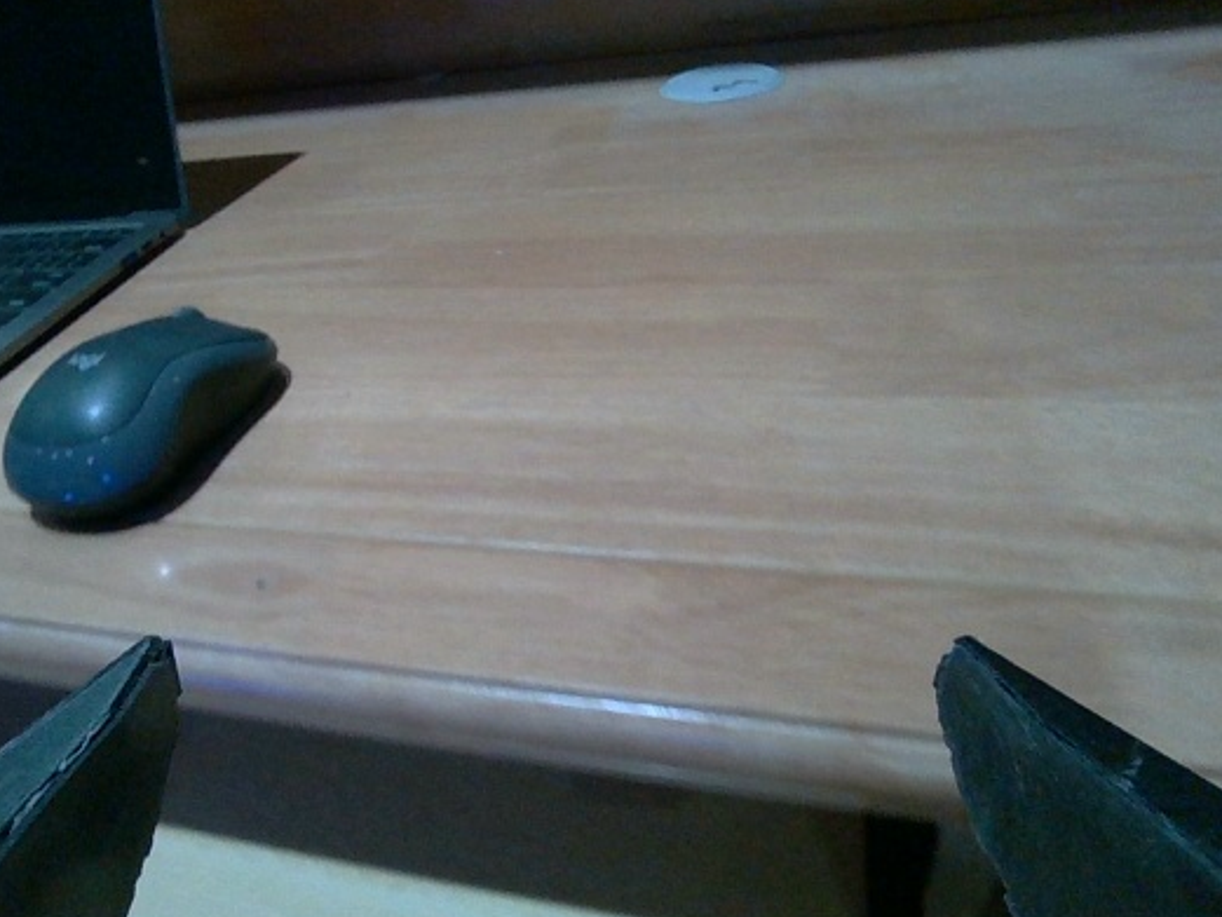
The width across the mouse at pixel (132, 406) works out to 48 millimetres.
